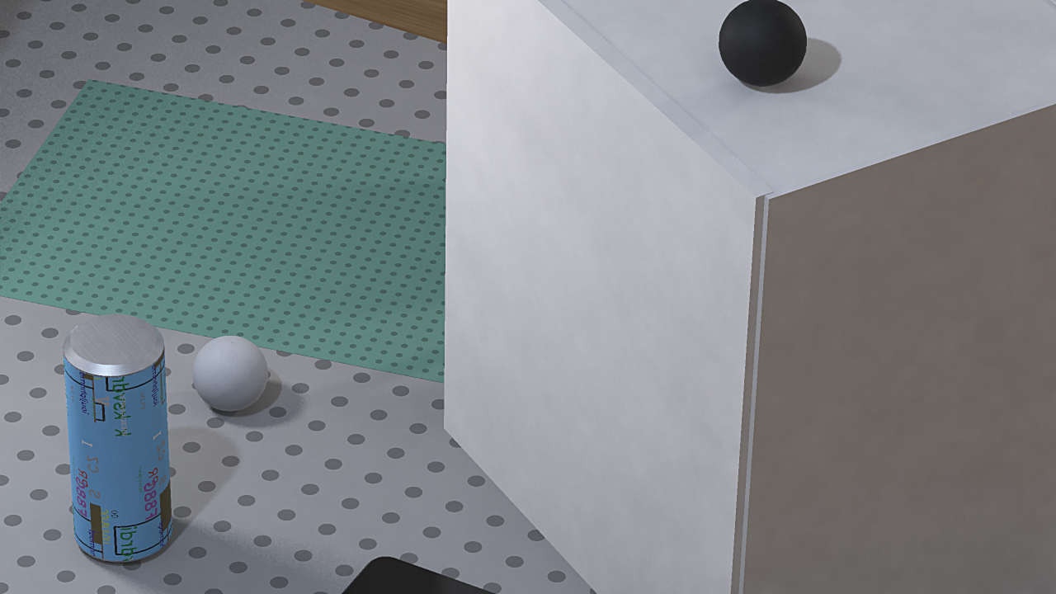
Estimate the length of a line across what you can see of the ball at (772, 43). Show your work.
Physical size ≈ 4.2 cm
Edges: (718, 43), (806, 43)
Apparent size = 806 − 718 = 88 px
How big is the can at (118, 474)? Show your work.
Physical size ≈ 14.0 cm
Edges: (112, 314), (122, 563)
Apparent size = √((122 − 112)² + (563 − 314)²) = 249 px
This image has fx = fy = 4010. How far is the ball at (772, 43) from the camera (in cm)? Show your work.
Depth = focal length × physical size / apparent size = 4010 × 4.2 / 88 = 191.4 cm
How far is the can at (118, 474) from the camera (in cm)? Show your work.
Depth = focal length × physical size / apparent size = 4010 × 14.0 / 249 = 225.5 cm
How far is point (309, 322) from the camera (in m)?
2.342
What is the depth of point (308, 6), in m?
2.623
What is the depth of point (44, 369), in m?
2.301
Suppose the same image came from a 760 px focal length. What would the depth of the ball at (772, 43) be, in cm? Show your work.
Depth = focal length × physical size / apparent size = 760 × 4.2 / 88 = 36.3 cm
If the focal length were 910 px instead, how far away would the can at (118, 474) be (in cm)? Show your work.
Depth = focal length × physical size / apparent size = 910 × 14.0 / 249 = 51.2 cm
